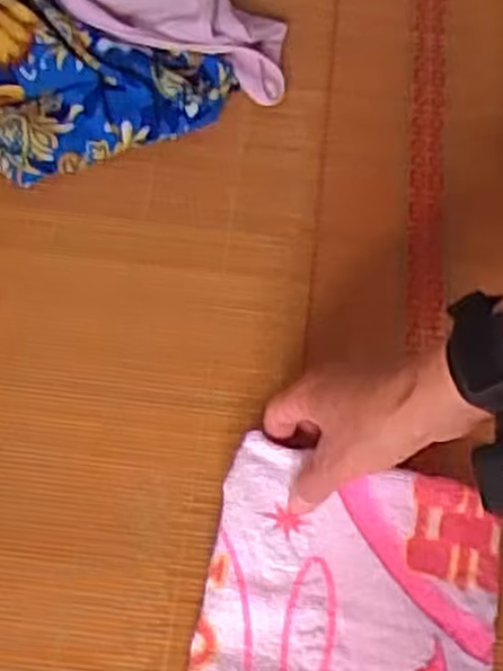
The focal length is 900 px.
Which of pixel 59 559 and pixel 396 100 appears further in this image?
pixel 396 100

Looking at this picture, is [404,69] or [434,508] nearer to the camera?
[434,508]

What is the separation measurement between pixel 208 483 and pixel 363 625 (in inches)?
5.12

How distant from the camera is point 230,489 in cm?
52.4

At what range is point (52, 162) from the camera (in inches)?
25.50

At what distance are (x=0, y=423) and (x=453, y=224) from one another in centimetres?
35.4

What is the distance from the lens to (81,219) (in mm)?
639

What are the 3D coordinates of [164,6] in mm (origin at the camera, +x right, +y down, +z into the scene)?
(-68, -249, 703)

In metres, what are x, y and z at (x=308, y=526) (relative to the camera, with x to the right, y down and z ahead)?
(0.033, 0.113, 0.520)

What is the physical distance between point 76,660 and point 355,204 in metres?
0.374

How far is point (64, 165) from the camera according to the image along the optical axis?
650mm

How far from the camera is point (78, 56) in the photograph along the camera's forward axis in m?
0.667

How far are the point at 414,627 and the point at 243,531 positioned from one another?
10.9cm

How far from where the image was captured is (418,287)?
63.9 centimetres

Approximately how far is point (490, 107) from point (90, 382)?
0.400m

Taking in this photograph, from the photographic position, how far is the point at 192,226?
25.38 inches

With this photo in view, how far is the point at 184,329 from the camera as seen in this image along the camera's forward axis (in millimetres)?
609

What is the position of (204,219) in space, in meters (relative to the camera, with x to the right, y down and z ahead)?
(-0.034, -0.082, 0.648)

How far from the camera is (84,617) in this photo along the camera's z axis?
509mm

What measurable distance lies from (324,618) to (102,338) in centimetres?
23.6

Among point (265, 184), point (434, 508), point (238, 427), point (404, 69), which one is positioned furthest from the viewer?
point (404, 69)

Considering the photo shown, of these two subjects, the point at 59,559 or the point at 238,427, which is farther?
the point at 238,427

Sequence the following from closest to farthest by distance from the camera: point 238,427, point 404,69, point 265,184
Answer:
point 238,427 < point 265,184 < point 404,69
